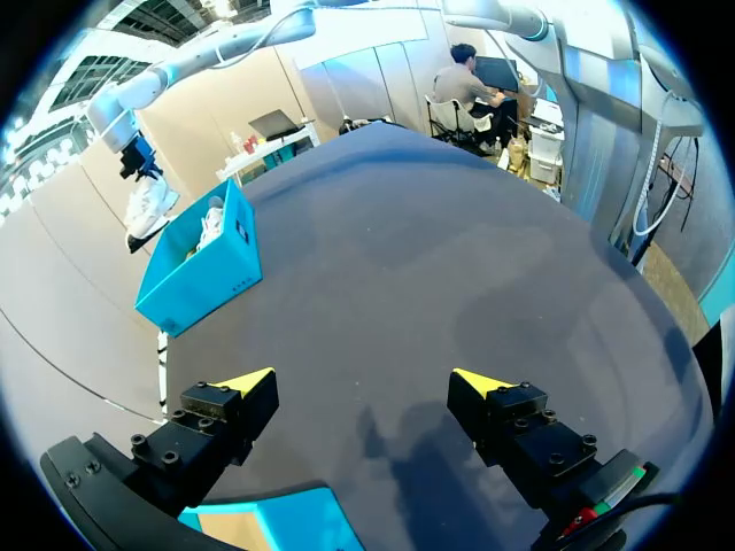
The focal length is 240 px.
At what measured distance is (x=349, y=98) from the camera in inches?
68.49

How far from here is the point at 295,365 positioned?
0.344 meters

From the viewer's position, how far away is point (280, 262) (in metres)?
0.500

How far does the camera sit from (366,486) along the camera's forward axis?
0.706 ft

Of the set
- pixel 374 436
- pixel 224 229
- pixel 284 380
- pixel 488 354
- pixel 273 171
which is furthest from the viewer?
pixel 273 171

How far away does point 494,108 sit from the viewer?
153.3 cm

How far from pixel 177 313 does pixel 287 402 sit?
346 millimetres

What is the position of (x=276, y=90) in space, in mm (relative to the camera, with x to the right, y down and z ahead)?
(-803, -1731, 1579)

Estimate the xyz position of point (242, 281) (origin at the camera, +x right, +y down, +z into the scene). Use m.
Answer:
(-0.256, 0.001, 0.464)

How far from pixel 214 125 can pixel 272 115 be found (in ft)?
3.148

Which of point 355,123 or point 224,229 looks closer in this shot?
point 224,229

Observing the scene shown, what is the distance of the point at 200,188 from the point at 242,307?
2487 mm

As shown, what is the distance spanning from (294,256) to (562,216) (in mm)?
580

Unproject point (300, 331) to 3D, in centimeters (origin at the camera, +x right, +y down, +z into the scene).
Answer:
(-10.5, 8.1, 37.9)

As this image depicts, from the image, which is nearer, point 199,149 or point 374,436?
point 374,436

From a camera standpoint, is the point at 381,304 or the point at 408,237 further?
the point at 408,237

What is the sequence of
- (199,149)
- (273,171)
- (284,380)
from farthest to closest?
(199,149)
(273,171)
(284,380)

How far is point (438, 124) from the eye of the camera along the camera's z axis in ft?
6.168

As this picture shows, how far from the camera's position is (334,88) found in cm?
164.0

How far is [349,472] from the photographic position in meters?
0.231

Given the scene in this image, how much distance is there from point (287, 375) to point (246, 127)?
238.3 cm

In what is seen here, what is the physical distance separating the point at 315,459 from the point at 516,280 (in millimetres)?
388

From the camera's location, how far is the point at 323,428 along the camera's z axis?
275 millimetres
